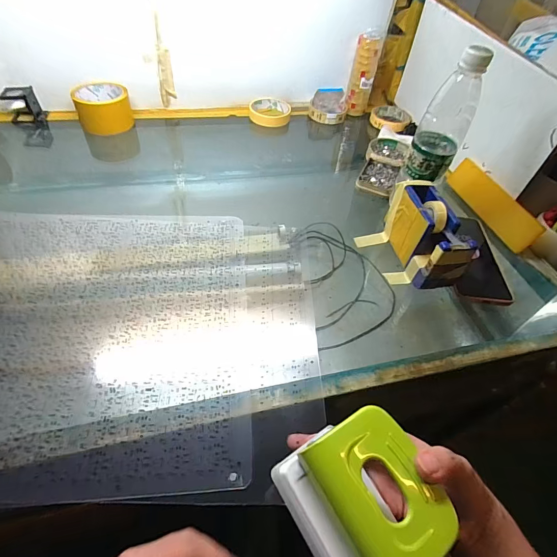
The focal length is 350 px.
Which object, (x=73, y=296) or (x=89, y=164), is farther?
(x=89, y=164)

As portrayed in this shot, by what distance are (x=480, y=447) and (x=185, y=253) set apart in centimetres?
71.8

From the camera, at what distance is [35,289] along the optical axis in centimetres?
40.2

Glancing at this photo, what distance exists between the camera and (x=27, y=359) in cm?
34.6

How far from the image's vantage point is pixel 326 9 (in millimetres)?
680

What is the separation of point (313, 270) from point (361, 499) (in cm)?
49.8

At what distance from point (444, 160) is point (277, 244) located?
0.255 m

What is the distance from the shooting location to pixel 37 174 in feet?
2.414

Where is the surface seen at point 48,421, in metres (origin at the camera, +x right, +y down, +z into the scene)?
(-0.206, 0.129, 0.311)

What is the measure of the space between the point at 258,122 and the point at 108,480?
2.232ft

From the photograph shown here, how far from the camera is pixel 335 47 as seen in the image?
2.373 feet

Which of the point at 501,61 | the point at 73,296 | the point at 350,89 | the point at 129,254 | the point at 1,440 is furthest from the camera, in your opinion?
the point at 350,89

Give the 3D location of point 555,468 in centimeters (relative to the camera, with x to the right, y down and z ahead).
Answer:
(89.8, 61.4, 112.2)

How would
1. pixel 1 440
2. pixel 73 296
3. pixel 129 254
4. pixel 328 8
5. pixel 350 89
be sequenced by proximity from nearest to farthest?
pixel 1 440 < pixel 73 296 < pixel 129 254 < pixel 328 8 < pixel 350 89

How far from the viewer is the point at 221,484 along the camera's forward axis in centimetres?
28.9

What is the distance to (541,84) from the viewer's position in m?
0.471

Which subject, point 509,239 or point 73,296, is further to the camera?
point 509,239

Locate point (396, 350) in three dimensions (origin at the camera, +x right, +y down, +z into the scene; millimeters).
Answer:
(200, 122, 586)

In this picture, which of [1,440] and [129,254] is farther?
[129,254]

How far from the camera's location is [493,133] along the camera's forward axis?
1.852 ft

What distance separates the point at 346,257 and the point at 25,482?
1.951ft

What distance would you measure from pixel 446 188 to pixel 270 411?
0.523 meters

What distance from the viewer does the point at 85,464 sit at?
0.291 metres
